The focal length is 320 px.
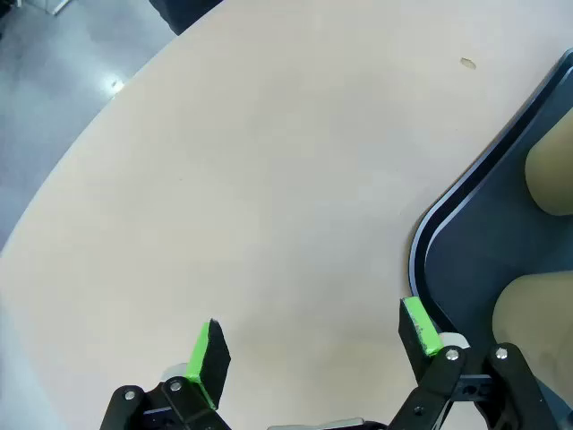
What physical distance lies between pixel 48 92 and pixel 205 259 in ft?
6.757

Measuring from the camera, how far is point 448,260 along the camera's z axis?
0.733 ft

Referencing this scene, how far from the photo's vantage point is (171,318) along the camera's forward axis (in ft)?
0.869

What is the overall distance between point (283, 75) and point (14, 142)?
220.8 centimetres

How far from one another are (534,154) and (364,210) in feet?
0.498

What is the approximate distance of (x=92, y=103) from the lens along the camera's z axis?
1.433 m

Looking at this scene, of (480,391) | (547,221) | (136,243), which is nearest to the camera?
(480,391)

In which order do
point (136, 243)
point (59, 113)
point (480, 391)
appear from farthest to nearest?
point (59, 113) > point (136, 243) > point (480, 391)

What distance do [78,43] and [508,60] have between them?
2.229m

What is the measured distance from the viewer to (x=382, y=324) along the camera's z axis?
0.230 meters

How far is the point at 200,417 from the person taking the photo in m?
0.073

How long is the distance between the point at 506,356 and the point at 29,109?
2404 millimetres

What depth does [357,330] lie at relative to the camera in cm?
23.3

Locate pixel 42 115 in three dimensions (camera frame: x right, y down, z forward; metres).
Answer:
(-1.471, -0.622, 1.519)

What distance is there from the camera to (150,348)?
265 mm

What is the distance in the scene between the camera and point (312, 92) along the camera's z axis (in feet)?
0.871

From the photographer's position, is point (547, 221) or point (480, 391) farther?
point (547, 221)

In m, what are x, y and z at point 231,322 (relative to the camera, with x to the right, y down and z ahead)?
(-0.043, 0.086, 0.254)

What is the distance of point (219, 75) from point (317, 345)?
0.255 m

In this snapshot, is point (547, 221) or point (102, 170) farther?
point (102, 170)

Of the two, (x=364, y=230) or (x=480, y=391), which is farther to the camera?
(x=364, y=230)

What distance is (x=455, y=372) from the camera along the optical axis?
0.074m

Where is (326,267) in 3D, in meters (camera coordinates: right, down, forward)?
(0.032, 0.038, 0.244)
